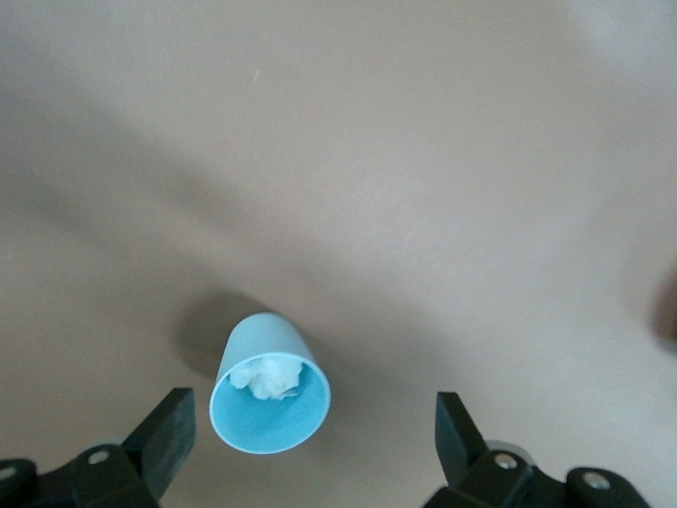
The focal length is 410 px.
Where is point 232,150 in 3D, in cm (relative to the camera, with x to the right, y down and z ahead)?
(-7.6, -7.5, 28.4)

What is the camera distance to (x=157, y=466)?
0.398ft

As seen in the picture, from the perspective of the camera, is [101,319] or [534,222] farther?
[534,222]

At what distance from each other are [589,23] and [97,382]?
46.7cm

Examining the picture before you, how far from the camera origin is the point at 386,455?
0.394 metres

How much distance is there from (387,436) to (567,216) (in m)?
0.260

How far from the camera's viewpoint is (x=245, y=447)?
260 millimetres

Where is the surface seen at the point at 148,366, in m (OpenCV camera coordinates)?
(-0.149, 0.084, 0.315)

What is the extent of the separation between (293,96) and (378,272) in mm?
148

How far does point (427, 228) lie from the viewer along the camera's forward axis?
13.14 inches

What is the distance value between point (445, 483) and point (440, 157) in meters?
0.326

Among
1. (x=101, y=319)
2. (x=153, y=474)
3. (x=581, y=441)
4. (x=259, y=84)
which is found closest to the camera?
(x=153, y=474)

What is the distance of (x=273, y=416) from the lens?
0.949 feet

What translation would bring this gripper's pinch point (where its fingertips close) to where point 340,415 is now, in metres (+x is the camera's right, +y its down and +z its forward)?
(0.009, 0.079, 0.204)

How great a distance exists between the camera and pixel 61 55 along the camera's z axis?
0.807 feet

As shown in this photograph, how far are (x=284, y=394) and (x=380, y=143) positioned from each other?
0.197 metres

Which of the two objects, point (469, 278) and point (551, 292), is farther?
point (551, 292)

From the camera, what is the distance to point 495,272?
1.186 feet

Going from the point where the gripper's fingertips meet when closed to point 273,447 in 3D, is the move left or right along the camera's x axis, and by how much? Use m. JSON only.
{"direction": "left", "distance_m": 0.034}

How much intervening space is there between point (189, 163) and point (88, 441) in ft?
0.769

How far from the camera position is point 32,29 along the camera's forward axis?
0.786 ft

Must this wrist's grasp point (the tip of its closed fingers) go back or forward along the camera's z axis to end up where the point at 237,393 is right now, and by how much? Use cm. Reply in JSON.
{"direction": "forward", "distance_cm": 13.0}

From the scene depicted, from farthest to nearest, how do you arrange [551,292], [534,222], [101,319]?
1. [551,292]
2. [534,222]
3. [101,319]

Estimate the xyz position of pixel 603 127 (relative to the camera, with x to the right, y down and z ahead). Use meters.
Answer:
(0.221, -0.110, 0.343)

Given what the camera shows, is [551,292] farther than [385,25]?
Yes

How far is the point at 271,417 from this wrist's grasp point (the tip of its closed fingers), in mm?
139

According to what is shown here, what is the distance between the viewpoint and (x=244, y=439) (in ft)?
0.866
